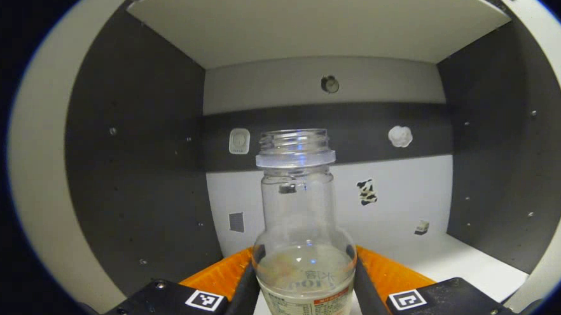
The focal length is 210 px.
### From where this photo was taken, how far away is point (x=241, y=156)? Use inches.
13.6 in or so.

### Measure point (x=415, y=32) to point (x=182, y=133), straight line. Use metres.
Somewhere around 0.403 m.

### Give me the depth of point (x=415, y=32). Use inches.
Looks like 7.9 in.

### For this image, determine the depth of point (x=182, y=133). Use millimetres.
Around 291 mm.

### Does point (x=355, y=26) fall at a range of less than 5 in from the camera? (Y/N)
N

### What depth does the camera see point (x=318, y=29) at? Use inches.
9.3 in, roughly.

